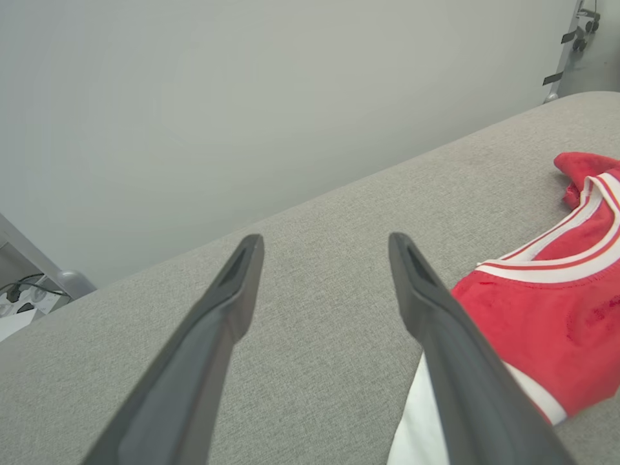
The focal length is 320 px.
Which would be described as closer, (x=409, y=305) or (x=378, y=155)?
(x=409, y=305)

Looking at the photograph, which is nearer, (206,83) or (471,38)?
(206,83)

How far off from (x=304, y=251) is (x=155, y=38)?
362mm

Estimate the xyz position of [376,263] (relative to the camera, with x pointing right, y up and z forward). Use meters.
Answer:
(0.068, -0.032, 0.319)

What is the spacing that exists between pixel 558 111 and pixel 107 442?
0.676 meters

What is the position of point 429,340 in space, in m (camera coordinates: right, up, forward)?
(0.029, -0.027, 0.077)

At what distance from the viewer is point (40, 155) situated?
0.459 m

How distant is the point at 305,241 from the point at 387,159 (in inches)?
16.56

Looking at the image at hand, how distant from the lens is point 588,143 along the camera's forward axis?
1.341ft

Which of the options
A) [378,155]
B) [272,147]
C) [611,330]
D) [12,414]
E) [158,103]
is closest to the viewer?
[611,330]

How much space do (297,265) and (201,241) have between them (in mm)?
386

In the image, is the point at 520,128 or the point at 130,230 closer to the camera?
the point at 520,128

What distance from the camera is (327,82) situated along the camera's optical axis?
0.545 meters

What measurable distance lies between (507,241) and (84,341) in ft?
1.458

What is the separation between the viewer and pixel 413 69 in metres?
0.589

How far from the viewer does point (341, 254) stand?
340mm

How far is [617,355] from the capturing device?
0.632ft

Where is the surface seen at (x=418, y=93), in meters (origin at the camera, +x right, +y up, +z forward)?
(0.221, 0.284, 0.627)

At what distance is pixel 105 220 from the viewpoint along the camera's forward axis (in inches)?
22.06

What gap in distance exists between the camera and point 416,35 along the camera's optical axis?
549mm

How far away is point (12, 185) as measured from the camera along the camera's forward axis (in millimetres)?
470

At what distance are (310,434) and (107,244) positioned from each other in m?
0.546

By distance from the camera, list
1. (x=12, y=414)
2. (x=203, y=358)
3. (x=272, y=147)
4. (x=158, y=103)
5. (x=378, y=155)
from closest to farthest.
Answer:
(x=203, y=358), (x=12, y=414), (x=158, y=103), (x=272, y=147), (x=378, y=155)
